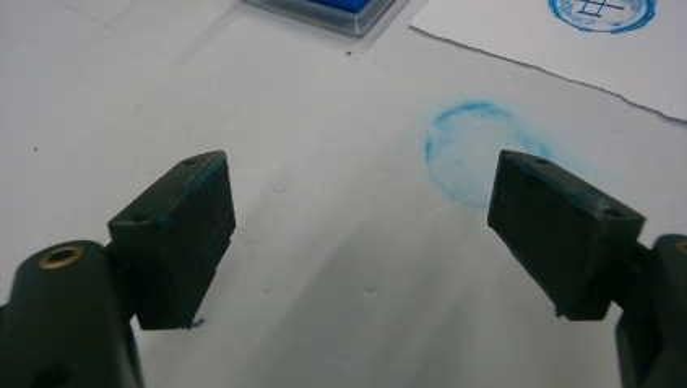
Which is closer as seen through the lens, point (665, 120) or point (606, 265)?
point (606, 265)

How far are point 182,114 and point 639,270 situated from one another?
180 millimetres

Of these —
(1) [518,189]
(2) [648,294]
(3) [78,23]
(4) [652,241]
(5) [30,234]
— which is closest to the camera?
(2) [648,294]

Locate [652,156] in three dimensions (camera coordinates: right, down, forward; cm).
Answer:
(11.0, -1.3, 12.4)

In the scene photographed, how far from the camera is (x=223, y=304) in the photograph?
0.407 feet

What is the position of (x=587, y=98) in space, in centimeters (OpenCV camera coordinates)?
(9.8, -3.8, 14.0)

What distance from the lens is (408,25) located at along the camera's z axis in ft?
0.578

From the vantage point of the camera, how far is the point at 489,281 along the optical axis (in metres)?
0.113

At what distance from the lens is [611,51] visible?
0.148 metres

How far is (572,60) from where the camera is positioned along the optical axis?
0.149m

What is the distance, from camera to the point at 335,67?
17.1 centimetres

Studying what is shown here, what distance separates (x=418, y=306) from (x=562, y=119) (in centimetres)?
9.3

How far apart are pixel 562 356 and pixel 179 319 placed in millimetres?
103

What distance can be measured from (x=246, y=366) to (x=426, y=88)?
130 millimetres

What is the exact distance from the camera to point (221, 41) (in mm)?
195

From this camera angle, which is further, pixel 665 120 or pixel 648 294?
pixel 665 120

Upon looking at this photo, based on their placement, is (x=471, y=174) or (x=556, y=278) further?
(x=471, y=174)

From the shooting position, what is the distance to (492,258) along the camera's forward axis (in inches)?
4.58

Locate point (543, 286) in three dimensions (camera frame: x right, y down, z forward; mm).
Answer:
(47, 22, 83)

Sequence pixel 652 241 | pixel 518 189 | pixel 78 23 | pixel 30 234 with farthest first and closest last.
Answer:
pixel 78 23
pixel 30 234
pixel 652 241
pixel 518 189

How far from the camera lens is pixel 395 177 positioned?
0.449ft

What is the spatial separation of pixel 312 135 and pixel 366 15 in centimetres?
7.0

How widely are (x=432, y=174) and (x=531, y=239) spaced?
0.178 feet
